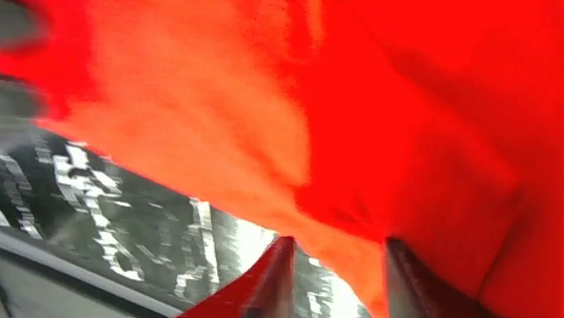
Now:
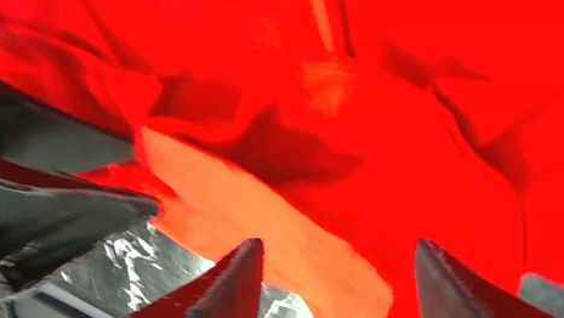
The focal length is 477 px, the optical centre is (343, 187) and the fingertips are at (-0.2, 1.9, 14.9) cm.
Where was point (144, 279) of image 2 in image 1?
[113, 222]
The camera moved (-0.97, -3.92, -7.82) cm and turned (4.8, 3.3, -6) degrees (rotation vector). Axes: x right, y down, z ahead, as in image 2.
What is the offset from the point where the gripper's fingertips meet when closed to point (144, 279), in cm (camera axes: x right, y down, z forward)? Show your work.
Same point in image 1: (113, 222)
Lens distortion: small
With the camera's turn undone = (113, 222) rotated by (-4.8, -3.3, 6) degrees = (72, 237)
Disparity in x = 72 - 144 = -72 px
Pixels from centre = 72 - 343 = -271 px
Depth = (focal length * move right - pixels from centre * move ahead) / disparity = (477 * (-0.97) - (-271) * (-7.82)) / (-72) = (-462.69 - 2119.22) / (-72) = -2581.91 / (-72) = 35.9 cm
Right of the camera = (x - centre x) * depth / focal length = (144 - 343) * 35.9 / 477 = -15.0 cm
Down from the camera = (y - centre y) * depth / focal length = (279 - 187) * 35.9 / 477 = 6.9 cm
Offset = (right, down, depth) - fingertips = (-15.0, 6.9, 35.9) - (-0.2, 1.9, 14.9) = (-14.8, 5.0, 21.0) cm
Is that point where the fingertips would close? no
